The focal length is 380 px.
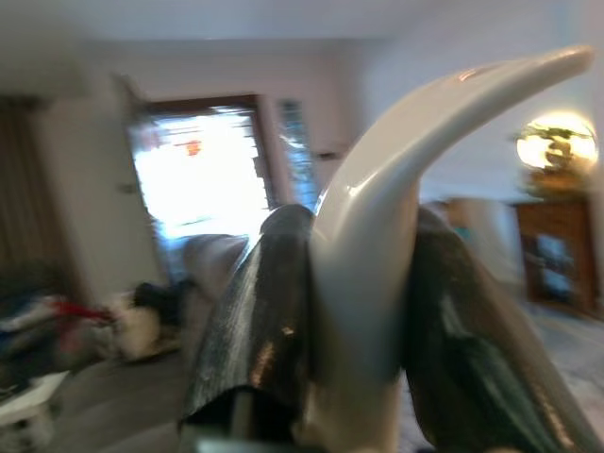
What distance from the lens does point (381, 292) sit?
0.218 ft

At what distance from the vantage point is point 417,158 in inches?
2.37

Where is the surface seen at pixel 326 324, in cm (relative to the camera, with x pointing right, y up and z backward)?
(0.4, -1.9, -6.9)

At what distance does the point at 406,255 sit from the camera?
66 millimetres

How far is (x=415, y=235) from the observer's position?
0.070m

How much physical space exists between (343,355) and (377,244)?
2.3cm

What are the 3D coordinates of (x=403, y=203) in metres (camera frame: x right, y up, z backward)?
(0.016, 0.003, -0.063)

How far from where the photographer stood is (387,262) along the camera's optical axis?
2.55 inches

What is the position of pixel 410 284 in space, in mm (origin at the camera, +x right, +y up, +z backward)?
(19, -12, -69)

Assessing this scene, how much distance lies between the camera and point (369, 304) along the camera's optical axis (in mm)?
67

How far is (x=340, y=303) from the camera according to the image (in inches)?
2.65

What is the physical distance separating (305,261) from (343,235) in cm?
1.0

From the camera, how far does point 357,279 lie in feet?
0.215

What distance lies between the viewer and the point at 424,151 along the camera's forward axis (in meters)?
0.060
